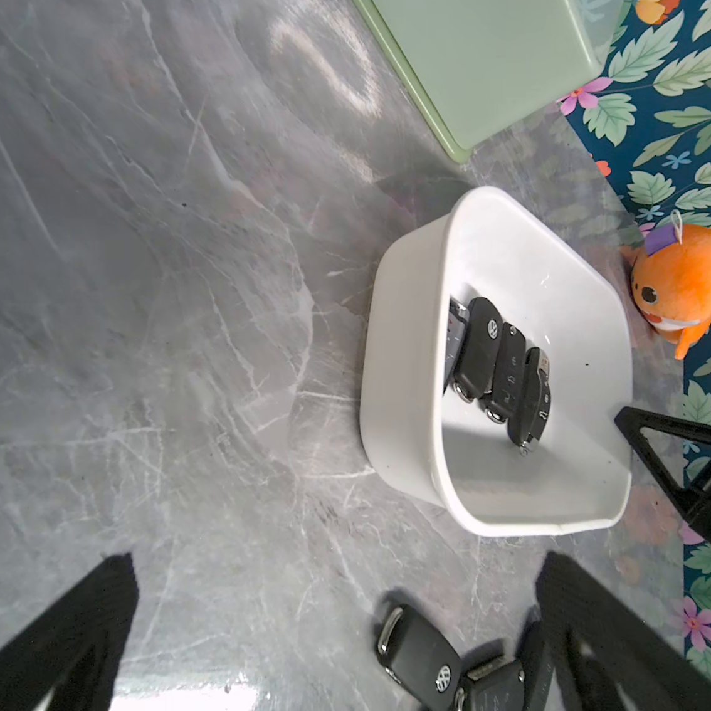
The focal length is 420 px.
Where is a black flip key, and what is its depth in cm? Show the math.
Location: (417, 657)
Opposite edges: (398, 682), (442, 635)
Apparent size = sqrt((442 - 398)^2 + (682 - 635)^2) = 64 px
Actual size: about 3.4 cm
Distance from the camera = focal length * actual size / apparent size = 420 * 3.4 / 64 = 22.3 cm
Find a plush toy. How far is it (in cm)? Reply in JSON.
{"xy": [685, 263], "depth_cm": 46.8}
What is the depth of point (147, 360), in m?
0.17
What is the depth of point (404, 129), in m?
0.28
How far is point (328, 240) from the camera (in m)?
0.23
